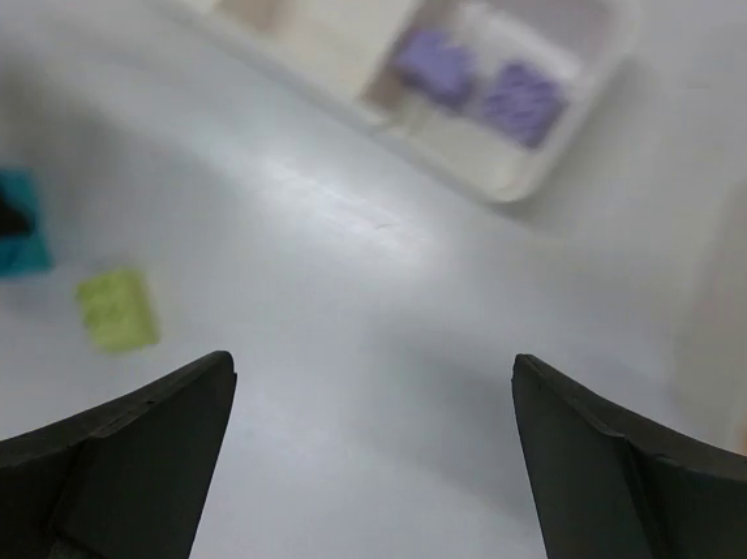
**How far forward of the tool tip is the white tray located at [331, 38], along the tool axis? A rough figure will do.**
21cm

**Looking at the image, is the white tray located at [331, 38] situated on the gripper's left or right?**
left

